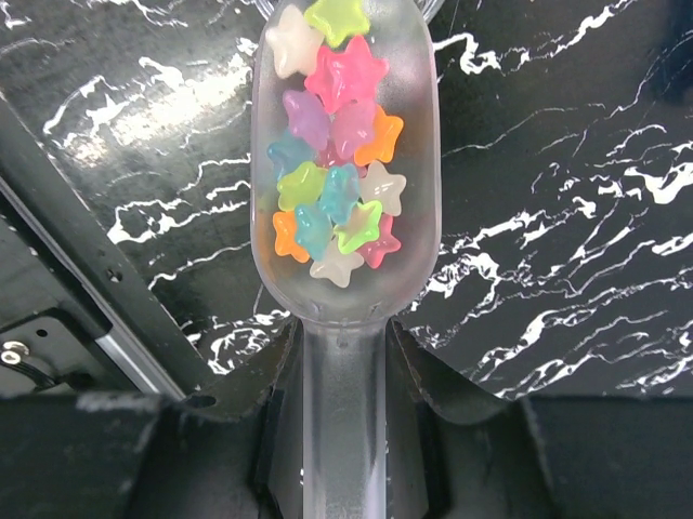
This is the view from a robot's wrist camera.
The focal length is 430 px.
Which is further into the scene, the spot at (12, 230) or the scoop near (344, 293)?
the spot at (12, 230)

Which is the far one, the spot at (218, 51) or the spot at (596, 243)?
the spot at (596, 243)

I'm trying to figure out how much farther back the spot at (115, 279) is than the spot at (184, 446). Any idea?
8.9 inches

How far into the scene is the spot at (349, 193), counting from the camera?
4.5 inches

Can you tell how far the spot at (625, 24) is from the camera?
9.2 inches

If you measured straight from the scoop near (344, 293) to the spot at (12, 230) with a ruler, what would you get?
8.7 inches

